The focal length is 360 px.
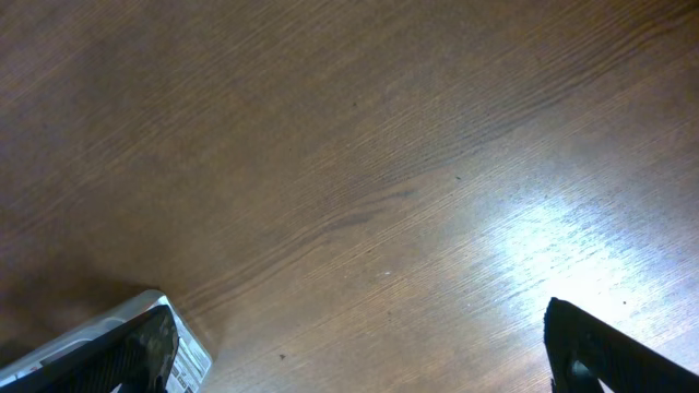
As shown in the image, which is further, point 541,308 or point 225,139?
point 541,308

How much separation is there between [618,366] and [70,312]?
1.558ft

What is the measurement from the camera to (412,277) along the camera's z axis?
0.361 metres

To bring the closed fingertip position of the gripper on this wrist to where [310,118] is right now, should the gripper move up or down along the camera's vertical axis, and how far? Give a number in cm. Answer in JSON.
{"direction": "up", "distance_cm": 10.6}

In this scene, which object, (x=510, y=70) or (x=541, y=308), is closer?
(x=510, y=70)

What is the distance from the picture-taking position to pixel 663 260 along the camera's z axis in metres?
0.353

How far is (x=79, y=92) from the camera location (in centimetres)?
33.0

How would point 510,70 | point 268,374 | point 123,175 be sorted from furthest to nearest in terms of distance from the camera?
point 268,374, point 123,175, point 510,70

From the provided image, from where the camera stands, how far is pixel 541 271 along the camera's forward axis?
358 mm

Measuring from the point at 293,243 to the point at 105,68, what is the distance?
0.788ft

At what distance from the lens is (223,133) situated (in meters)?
0.335

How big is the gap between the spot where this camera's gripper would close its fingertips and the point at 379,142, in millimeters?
255

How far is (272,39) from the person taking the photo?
0.318 meters

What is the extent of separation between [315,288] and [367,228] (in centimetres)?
8.4

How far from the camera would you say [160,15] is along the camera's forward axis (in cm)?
31.6

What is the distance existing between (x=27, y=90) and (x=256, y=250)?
262 millimetres

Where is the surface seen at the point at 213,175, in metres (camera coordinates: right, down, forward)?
(-0.129, -0.019, 0.343)

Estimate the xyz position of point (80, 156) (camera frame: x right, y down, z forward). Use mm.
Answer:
(-260, -38, 342)

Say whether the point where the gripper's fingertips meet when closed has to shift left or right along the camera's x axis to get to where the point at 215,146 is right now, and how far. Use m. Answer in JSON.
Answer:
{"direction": "left", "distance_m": 0.125}

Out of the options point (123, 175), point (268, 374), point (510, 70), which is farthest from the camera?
point (268, 374)

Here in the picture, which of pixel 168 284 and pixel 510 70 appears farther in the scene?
pixel 168 284

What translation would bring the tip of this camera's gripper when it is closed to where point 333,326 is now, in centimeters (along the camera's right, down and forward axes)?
(-1.3, 10.5, 27.9)

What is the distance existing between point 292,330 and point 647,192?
38.0 cm

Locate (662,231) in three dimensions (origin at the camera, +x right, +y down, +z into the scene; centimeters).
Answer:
(31.3, 3.6, 34.7)

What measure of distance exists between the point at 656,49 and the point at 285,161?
35.0 cm

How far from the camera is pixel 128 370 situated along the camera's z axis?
69mm

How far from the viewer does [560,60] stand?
12.45 inches
